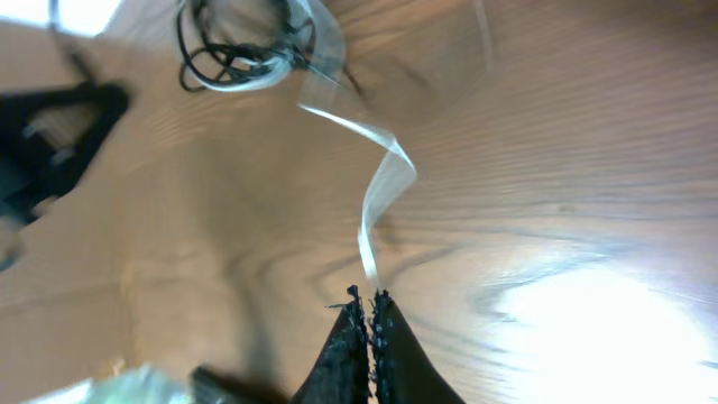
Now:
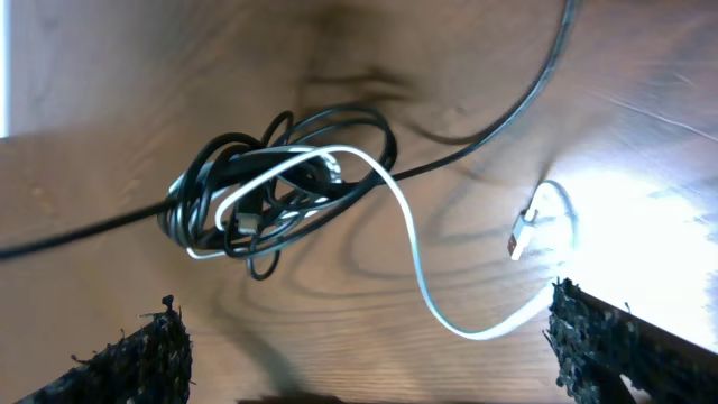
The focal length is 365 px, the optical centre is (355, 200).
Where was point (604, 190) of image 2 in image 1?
[680, 341]
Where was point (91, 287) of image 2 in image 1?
[109, 202]
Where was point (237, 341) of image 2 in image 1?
[231, 313]
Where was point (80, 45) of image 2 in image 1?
out of view
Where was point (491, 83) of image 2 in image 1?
[609, 200]
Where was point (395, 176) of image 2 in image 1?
moved
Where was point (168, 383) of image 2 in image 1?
on the gripper
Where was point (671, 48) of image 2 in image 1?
out of view
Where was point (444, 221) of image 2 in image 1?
[502, 298]
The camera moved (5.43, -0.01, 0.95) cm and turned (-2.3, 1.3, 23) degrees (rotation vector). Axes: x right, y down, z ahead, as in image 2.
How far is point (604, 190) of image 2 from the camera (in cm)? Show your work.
In image 1: (680, 341)
Lens distortion: small
Without the rotation = (680, 341) rotated by (2.3, -1.3, -23) degrees = (689, 190)
Disparity in x = 689 − 604 = 85 px
Pixels from centre = 689 − 355 = 334 px
Depth = (focal length × move right − pixels from centre × move ahead) / disparity = (365 × 5.43 − 334 × 0.95) / 85 = (1981.95 − 317.3) / 85 = 1664.65 / 85 = 19.6 cm
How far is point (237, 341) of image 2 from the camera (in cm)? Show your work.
In image 1: (231, 313)
Lens distortion: small
Without the rotation = (231, 313) rotated by (2.3, -1.3, -23) degrees = (275, 339)
Disparity in x = 275 − 237 = 38 px
Pixels from centre = 275 − 355 = -80 px
Depth = (focal length × move right − pixels from centre × move ahead) / disparity = (365 × 5.43 − (-80) × 0.95) / 38 = (1981.95 − (-76)) / 38 = 2057.95 / 38 = 54.2 cm
